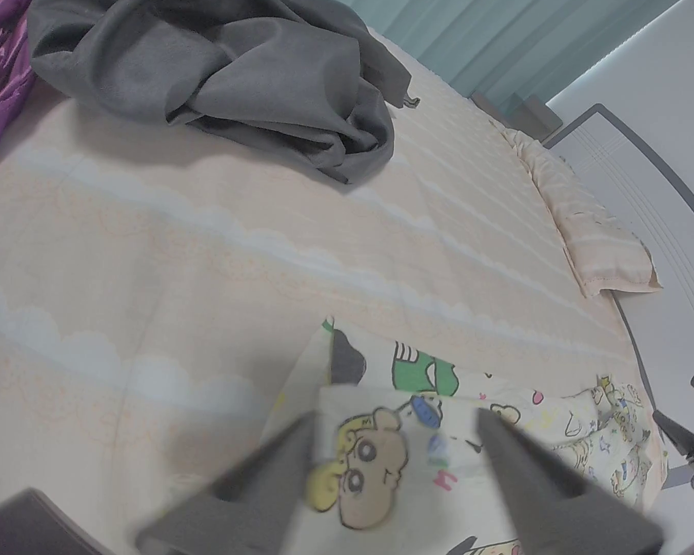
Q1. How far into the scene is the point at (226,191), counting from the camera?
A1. 5.6 inches.

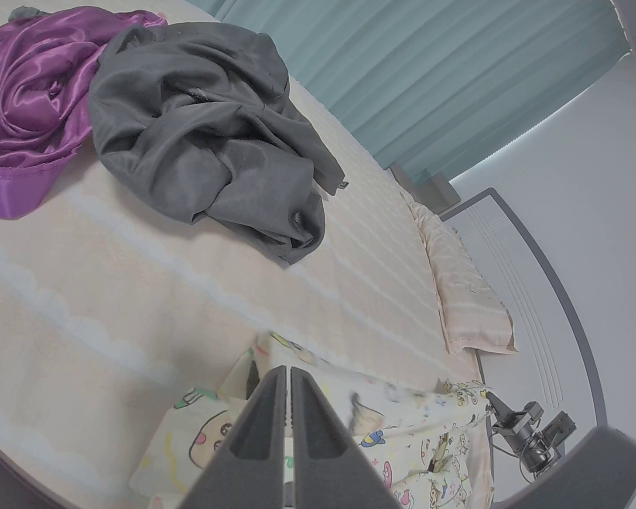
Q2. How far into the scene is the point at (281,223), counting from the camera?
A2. 7.7 inches.

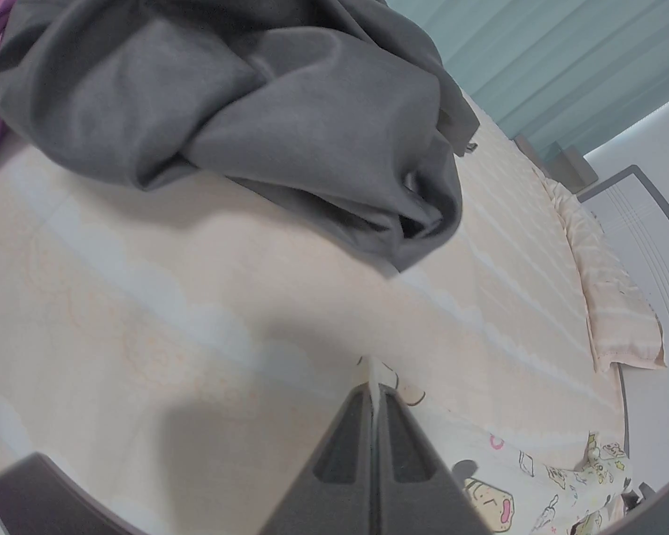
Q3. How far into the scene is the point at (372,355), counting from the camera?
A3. 4.4 inches.

